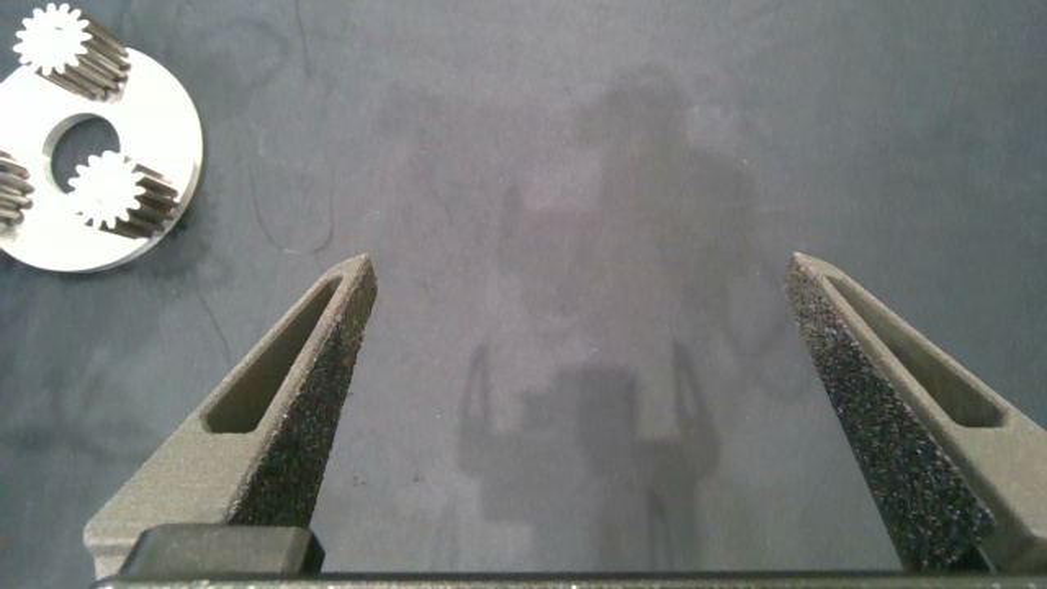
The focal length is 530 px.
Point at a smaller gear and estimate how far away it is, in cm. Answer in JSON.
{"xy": [121, 195], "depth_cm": 27.4}
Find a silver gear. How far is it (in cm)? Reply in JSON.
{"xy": [17, 188], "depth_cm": 30.6}
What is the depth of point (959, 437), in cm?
7.4
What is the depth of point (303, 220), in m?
0.305
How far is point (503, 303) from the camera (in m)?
0.290
